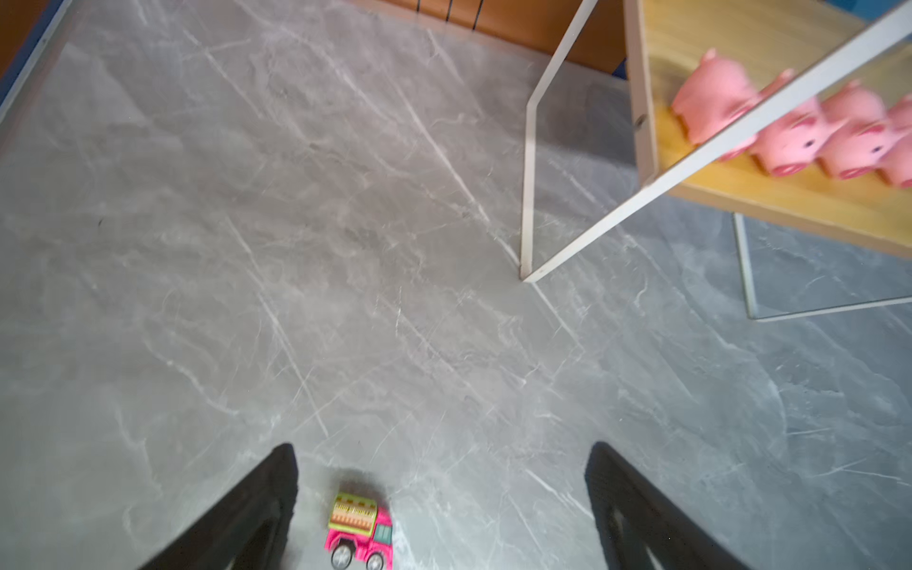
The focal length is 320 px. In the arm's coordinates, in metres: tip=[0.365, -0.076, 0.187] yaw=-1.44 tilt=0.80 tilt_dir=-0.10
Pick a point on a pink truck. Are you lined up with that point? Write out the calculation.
Pink truck: pixel (359, 532)
Spot straight below the gripper: (392, 416)
Offset right in the image ≈ -0.021 m
Offset up in the image ≈ -0.065 m
Image right, in the arm's axes = (cos(yaw), sin(yaw)) = (cos(-1.44), sin(-1.44)) = (0.130, -0.991)
Image up, in the arm's axes = (-sin(yaw), cos(yaw)) = (0.991, 0.130)
Move = offset right × image right + offset up × image up = -0.021 × (0.130, -0.991) + (-0.065) × (0.991, 0.130) = (-0.067, 0.012) m
Target = tip + move = (0.365, -0.076) + (-0.067, 0.012) = (0.298, -0.064) m
Length of the move = √((-0.067)² + 0.012²) = 0.068 m
Lined up (within 0.02 m)? 0.068 ≥ 0.02, so no
